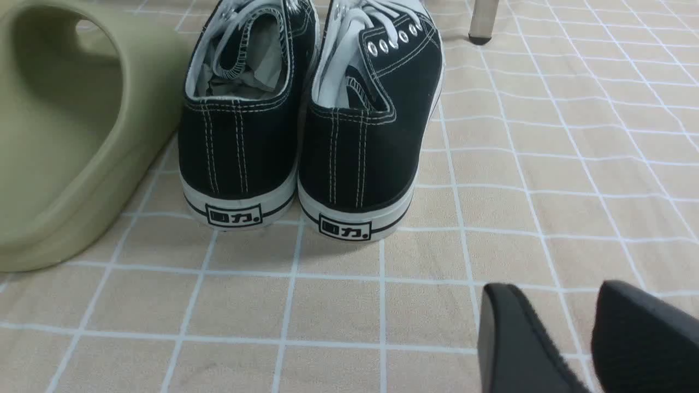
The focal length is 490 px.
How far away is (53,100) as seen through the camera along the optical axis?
0.315m

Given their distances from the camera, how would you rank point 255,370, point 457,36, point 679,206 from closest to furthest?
1. point 255,370
2. point 679,206
3. point 457,36

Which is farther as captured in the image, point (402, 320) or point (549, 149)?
point (549, 149)

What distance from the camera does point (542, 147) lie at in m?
0.325

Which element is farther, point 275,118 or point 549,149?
point 549,149

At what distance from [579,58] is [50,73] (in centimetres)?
39.6

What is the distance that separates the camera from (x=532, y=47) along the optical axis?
1.390ft

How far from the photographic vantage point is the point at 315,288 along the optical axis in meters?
0.240

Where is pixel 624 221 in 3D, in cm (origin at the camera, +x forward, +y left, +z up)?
(27.8, -15.3, -1.2)

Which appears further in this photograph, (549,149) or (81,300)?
(549,149)

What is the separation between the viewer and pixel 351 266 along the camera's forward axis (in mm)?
250

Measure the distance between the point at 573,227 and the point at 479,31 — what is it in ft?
0.727

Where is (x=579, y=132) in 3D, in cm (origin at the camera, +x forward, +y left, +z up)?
(33.7, -15.5, 4.6)

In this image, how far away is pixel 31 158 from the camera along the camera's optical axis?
285mm

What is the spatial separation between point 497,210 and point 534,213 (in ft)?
0.069

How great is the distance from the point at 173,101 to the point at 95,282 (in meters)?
0.130

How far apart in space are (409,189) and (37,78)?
0.244 m

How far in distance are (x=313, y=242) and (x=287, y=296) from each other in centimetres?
3.6

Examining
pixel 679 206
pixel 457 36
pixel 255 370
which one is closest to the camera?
pixel 255 370

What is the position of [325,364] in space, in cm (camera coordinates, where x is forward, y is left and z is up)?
(21.2, 1.0, -7.0)

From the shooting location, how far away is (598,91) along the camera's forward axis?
37.5 cm

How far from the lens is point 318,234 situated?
10.40 inches

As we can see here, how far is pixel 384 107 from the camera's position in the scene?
0.213 meters
